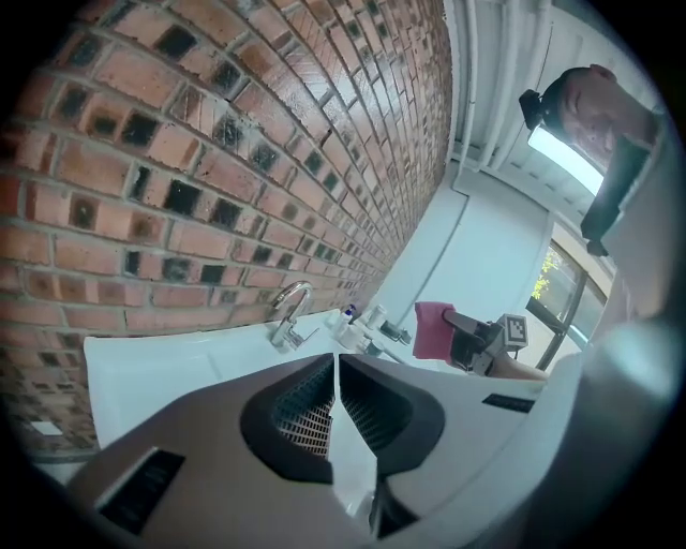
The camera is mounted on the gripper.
faucet (x, y) ... (291, 318)
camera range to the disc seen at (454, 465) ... not in frame
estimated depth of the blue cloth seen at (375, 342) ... no blue cloth in view
